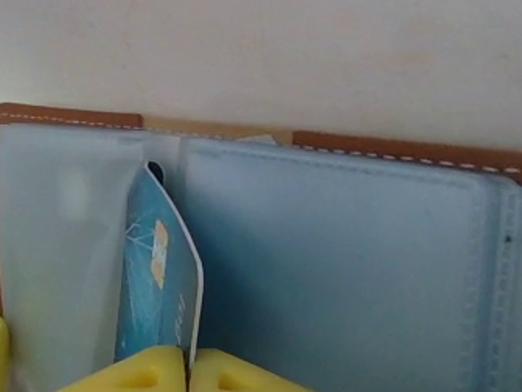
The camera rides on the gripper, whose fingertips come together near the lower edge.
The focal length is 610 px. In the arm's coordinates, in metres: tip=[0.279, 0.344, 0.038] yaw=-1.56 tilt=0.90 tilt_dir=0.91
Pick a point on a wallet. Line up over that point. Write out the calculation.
Wallet: at (390, 274)
Spot straight below the gripper: (266, 356)
Offset right in the picture: about 0.023 m
Offset up in the picture: about 0.017 m
Picture right, in the arm's axes = (cos(yaw), sin(yaw)) = (cos(-1.56), sin(-1.56)) = (0.011, -1.000)
Picture up, in the arm's axes = (-sin(yaw), cos(yaw)) = (1.000, 0.011)
Move = offset right * picture right + offset up * picture up = 0.023 * (0.011, -1.000) + 0.017 * (1.000, 0.011) = (0.017, -0.023) m
New position = tip + move = (0.279, 0.344) + (0.017, -0.023) = (0.296, 0.321) m
Distance to move = sqrt(0.017^2 + (-0.023)^2) = 0.029 m
Lined up to begin with (within 0.02 m)? 0.029 >= 0.02, so no
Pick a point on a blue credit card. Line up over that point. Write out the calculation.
Blue credit card: at (162, 266)
Spot straight below the gripper: (266, 356)
Offset right in the picture: about -0.018 m
Offset up in the picture: about 0.015 m
Picture right, in the arm's axes = (cos(yaw), sin(yaw)) = (cos(-1.56), sin(-1.56)) = (0.011, -1.000)
Picture up, in the arm's axes = (-sin(yaw), cos(yaw)) = (1.000, 0.011)
Move = offset right * picture right + offset up * picture up = -0.018 * (0.011, -1.000) + 0.015 * (1.000, 0.011) = (0.015, 0.018) m
New position = tip + move = (0.279, 0.344) + (0.015, 0.018) = (0.294, 0.362) m
Distance to move = sqrt(0.015^2 + 0.018^2) = 0.023 m
Lined up to begin with (within 0.02 m)? 0.023 >= 0.02, so no
